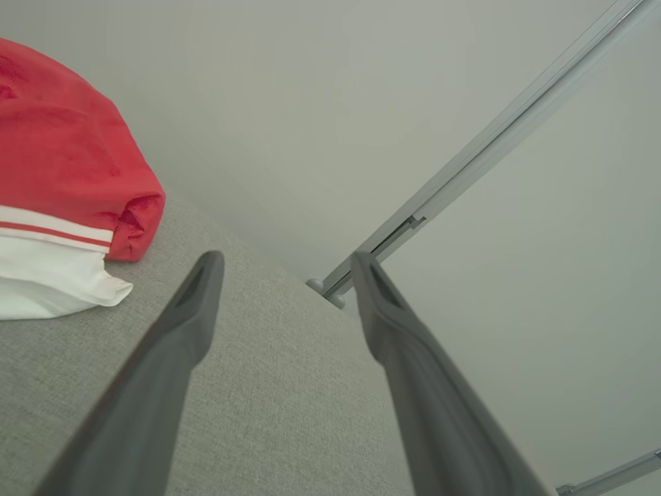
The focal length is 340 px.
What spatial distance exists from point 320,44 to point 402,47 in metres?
0.140

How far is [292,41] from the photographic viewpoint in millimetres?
563

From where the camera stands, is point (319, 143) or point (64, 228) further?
point (319, 143)

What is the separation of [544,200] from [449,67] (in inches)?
12.78

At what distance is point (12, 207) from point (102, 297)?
76 mm

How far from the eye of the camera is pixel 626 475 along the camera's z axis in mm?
1011

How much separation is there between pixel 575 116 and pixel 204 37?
67.5 cm

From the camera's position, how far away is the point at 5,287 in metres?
0.166

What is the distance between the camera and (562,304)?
0.806 metres

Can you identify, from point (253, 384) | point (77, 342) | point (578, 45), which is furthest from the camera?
point (578, 45)

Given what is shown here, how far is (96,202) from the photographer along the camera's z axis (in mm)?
217

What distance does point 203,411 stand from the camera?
0.222m

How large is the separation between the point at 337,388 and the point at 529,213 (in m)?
0.579

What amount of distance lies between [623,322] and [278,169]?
86.6 cm

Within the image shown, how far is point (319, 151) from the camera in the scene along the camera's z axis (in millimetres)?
648

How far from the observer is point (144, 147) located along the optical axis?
637 millimetres

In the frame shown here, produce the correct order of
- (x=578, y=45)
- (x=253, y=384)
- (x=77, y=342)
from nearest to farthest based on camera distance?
(x=77, y=342) < (x=253, y=384) < (x=578, y=45)

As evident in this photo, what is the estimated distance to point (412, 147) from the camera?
649 mm

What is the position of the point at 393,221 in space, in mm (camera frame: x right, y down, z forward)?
(131, -55, 722)

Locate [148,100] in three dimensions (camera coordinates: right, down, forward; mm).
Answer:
(-345, -280, 598)

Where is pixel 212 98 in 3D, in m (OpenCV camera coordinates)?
(-0.219, -0.279, 0.600)

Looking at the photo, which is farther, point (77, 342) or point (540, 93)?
point (540, 93)
